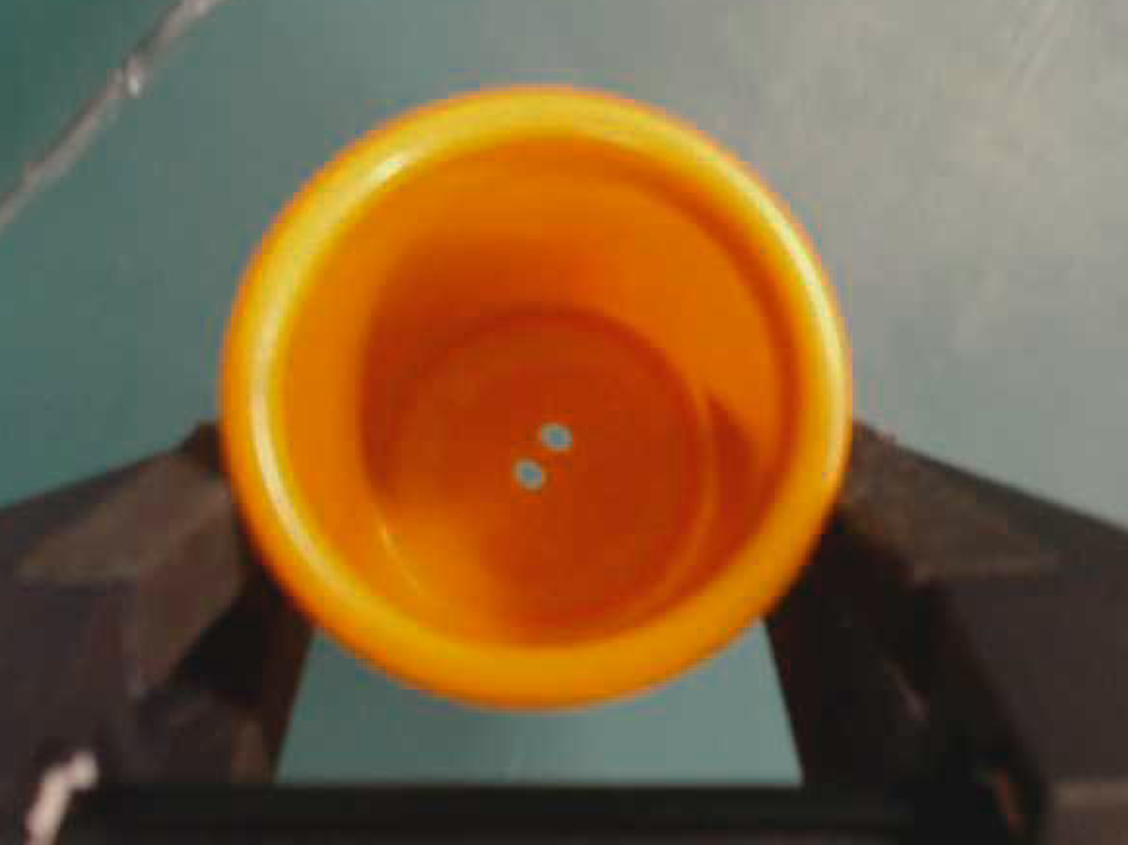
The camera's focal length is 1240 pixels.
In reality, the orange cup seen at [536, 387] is 0.06 m wide.
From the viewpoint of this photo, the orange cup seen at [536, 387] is 0.16 m away.
